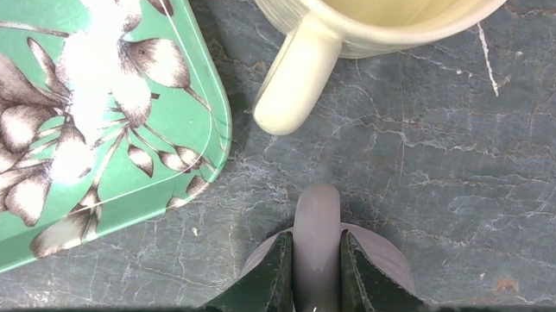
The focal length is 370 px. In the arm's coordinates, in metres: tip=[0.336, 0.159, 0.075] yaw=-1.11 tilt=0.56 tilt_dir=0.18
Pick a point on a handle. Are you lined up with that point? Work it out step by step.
Handle: at (305, 59)
Going straight down, the gripper lands at: (318, 240)
Offset right in the image ≈ -0.005 m
Offset up in the image ≈ 0.068 m
Image right, in the arm's axes = (cos(yaw), sin(yaw)) = (cos(-1.11), sin(-1.11)) = (0.445, -0.896)
Image up, in the arm's axes = (-sin(yaw), cos(yaw)) = (0.896, 0.445)
Move = offset right × image right + offset up × image up = -0.005 × (0.445, -0.896) + 0.068 × (0.896, 0.445) = (0.059, 0.035) m
New position = tip + move = (0.336, 0.159) + (0.059, 0.035) = (0.395, 0.194) m
Length of the move = √(0.059² + 0.035²) = 0.069 m
Lined up (within 0.02 m)? 0.069 ≥ 0.02, so no
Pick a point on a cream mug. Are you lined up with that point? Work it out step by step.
Cream mug: at (348, 24)
Going straight down, the gripper lands at: (318, 240)
Offset right in the image ≈ 0.006 m
Offset up in the image ≈ 0.077 m
Image right, in the arm's axes = (cos(yaw), sin(yaw)) = (cos(-1.11), sin(-1.11)) = (0.445, -0.896)
Image up, in the arm's axes = (-sin(yaw), cos(yaw)) = (0.896, 0.445)
Move = offset right × image right + offset up × image up = 0.006 × (0.445, -0.896) + 0.077 × (0.896, 0.445) = (0.072, 0.029) m
New position = tip + move = (0.336, 0.159) + (0.072, 0.029) = (0.408, 0.188) m
Length of the move = √(0.072² + 0.029²) = 0.078 m
Lined up (within 0.02 m)? 0.078 ≥ 0.02, so no
